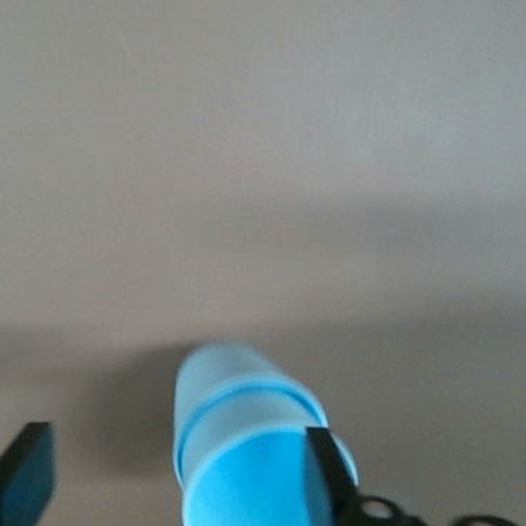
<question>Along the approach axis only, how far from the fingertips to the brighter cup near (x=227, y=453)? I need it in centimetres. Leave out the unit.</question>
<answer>7.2</answer>
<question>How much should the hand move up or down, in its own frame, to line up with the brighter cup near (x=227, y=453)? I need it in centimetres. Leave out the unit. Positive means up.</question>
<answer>-2.9</answer>
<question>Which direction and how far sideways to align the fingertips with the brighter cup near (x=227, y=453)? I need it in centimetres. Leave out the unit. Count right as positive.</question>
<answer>+1.7</answer>
